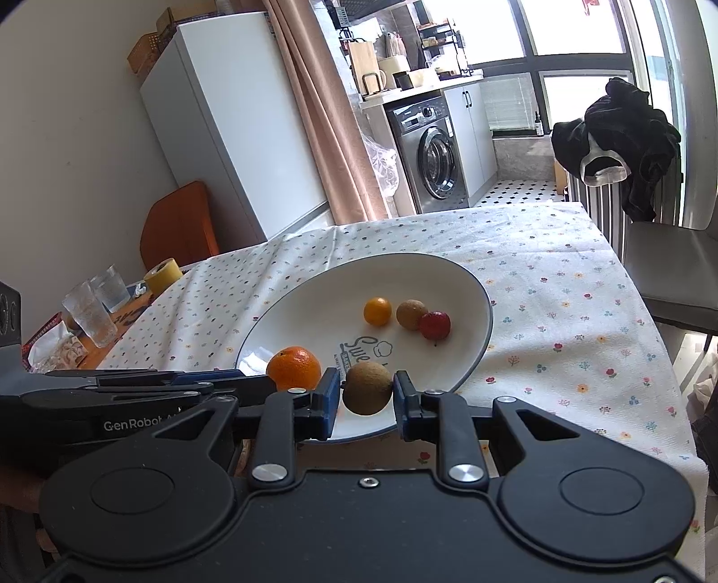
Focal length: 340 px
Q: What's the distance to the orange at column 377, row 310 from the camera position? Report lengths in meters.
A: approx. 0.291 meters
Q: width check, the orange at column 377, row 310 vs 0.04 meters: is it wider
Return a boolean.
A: false
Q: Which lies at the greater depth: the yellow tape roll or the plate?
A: the yellow tape roll
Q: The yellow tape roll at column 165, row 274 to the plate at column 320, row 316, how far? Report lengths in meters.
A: approx. 0.448 meters
